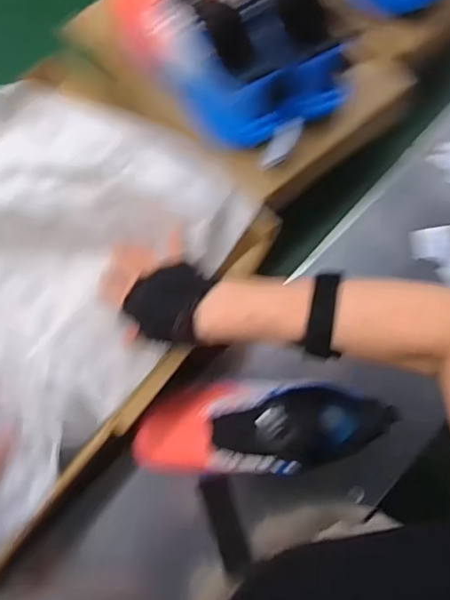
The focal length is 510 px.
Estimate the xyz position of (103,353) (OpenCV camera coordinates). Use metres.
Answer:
(-0.117, 0.051, 0.492)

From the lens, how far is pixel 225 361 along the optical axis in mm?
582

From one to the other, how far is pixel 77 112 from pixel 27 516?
1.226 ft

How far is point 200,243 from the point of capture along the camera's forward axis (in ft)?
1.64

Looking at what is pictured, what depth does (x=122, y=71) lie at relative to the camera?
533 millimetres

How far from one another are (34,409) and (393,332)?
33.9 centimetres

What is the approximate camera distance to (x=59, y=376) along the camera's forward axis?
1.600ft

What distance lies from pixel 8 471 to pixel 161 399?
168mm

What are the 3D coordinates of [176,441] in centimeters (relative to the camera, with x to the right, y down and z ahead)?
(-4.8, 13.9, 50.7)

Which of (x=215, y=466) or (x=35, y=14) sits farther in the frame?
(x=35, y=14)

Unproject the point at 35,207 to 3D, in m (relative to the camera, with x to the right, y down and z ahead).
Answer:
(-0.175, -0.086, 0.473)

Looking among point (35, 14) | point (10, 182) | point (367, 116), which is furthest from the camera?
point (35, 14)

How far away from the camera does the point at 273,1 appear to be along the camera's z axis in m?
0.47

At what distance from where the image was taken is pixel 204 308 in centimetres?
40.3

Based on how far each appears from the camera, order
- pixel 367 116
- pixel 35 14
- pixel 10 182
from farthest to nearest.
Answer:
pixel 35 14 > pixel 367 116 > pixel 10 182

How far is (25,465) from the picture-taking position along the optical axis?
1.587 ft

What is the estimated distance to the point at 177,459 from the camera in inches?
19.88

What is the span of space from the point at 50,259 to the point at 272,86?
0.27 metres

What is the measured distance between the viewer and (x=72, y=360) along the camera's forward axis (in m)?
0.48

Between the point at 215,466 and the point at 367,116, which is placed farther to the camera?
the point at 367,116

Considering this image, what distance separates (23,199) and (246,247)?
0.704 ft

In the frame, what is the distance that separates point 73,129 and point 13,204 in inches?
3.45

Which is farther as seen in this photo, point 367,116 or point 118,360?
point 367,116
